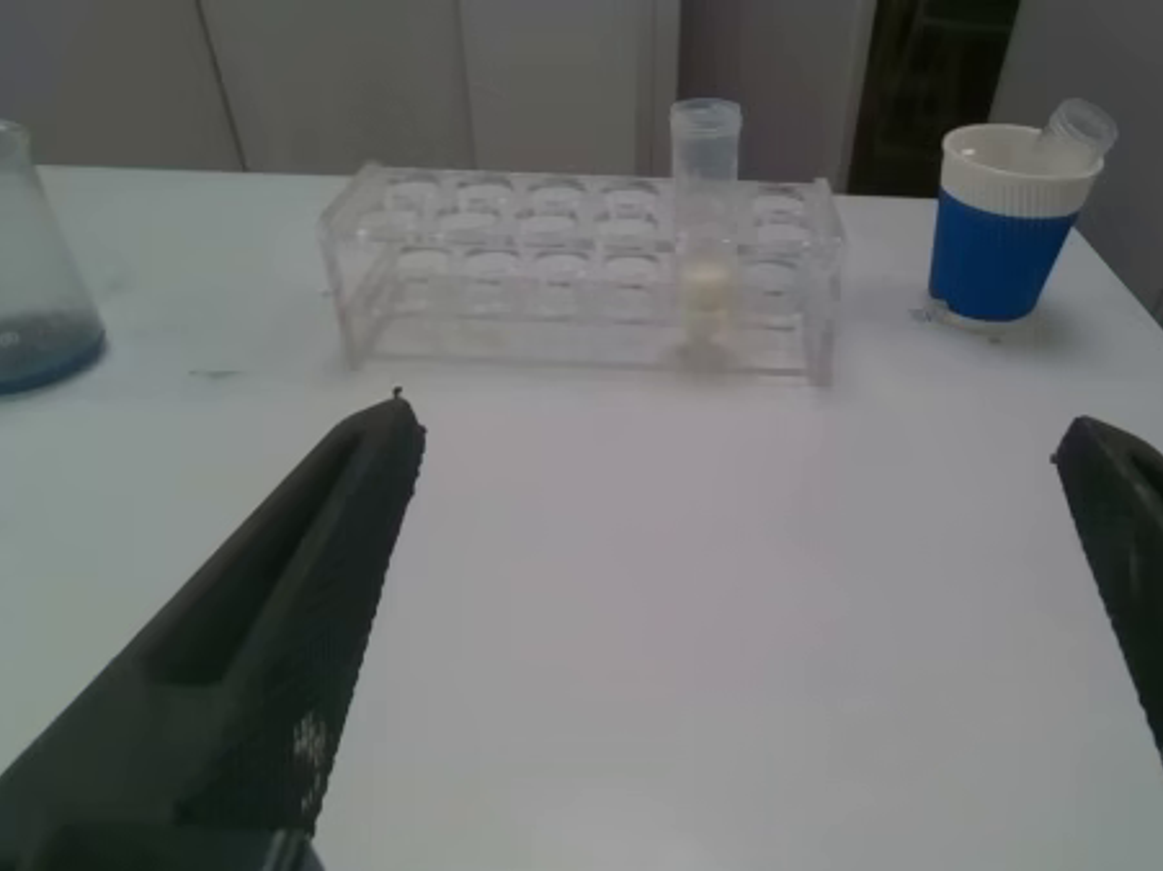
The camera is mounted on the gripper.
The length of the blue-sleeved cup is about 10.3 centimetres.
The width of the blue-sleeved cup is 6.4 centimetres.
The camera sees the blue-sleeved cup at a depth of 39.3 centimetres.
